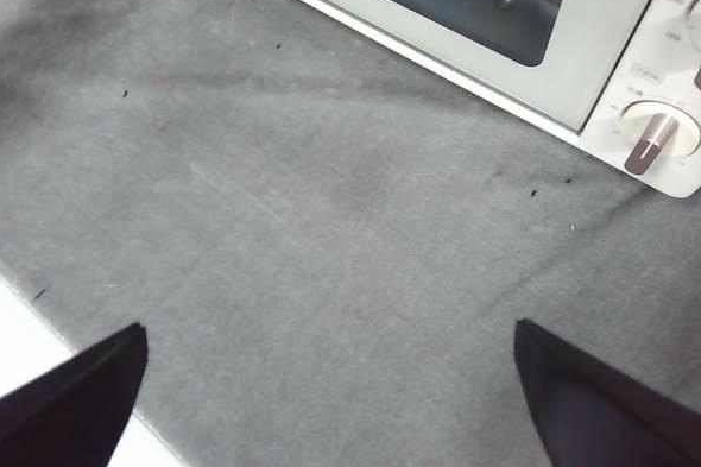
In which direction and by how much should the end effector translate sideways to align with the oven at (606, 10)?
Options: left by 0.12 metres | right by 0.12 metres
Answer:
right by 0.12 metres
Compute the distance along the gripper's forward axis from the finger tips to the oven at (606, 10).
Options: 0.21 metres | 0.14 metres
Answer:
0.14 metres
